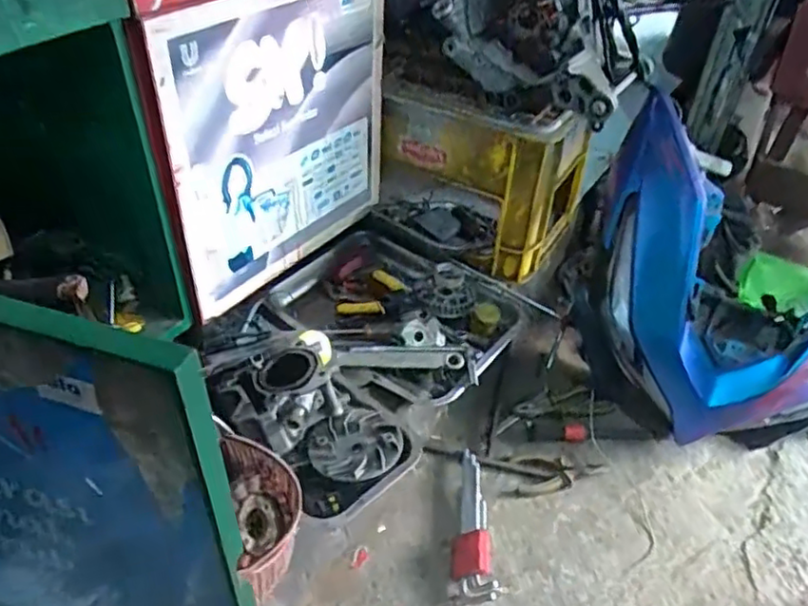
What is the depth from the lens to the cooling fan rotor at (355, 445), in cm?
76.1
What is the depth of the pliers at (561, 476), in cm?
92.2
